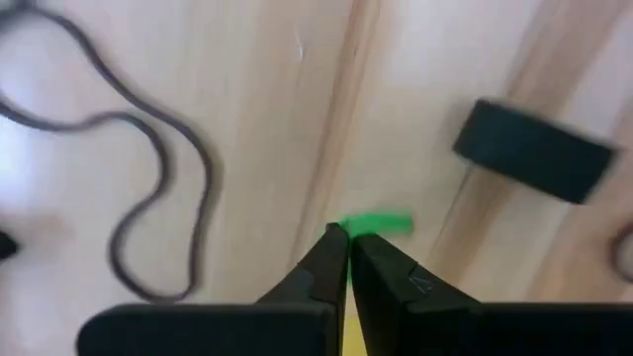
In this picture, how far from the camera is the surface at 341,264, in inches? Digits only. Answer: 2.9
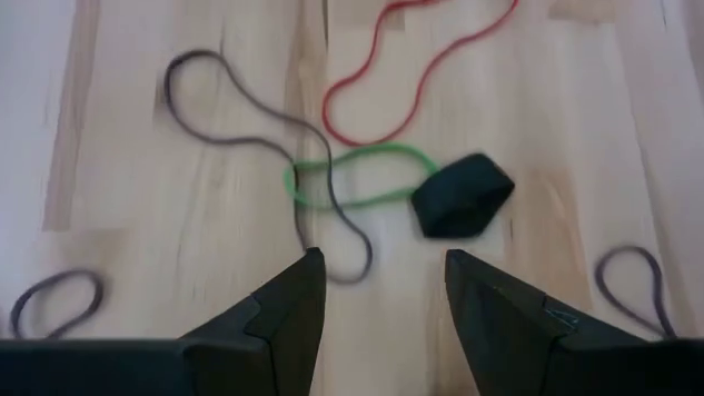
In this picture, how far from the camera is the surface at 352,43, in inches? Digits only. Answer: 7.8
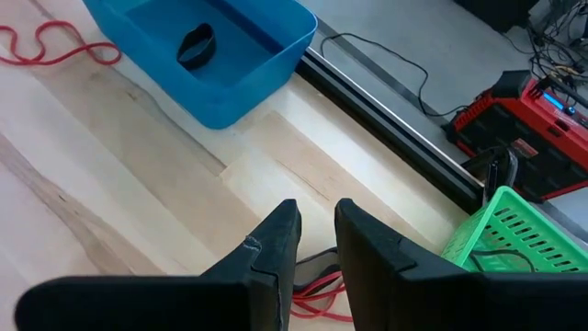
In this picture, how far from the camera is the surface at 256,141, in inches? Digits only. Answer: 10.5
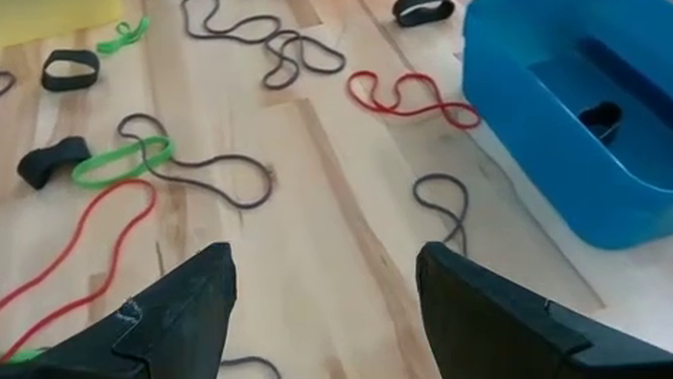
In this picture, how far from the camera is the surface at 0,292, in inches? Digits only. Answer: 10.3
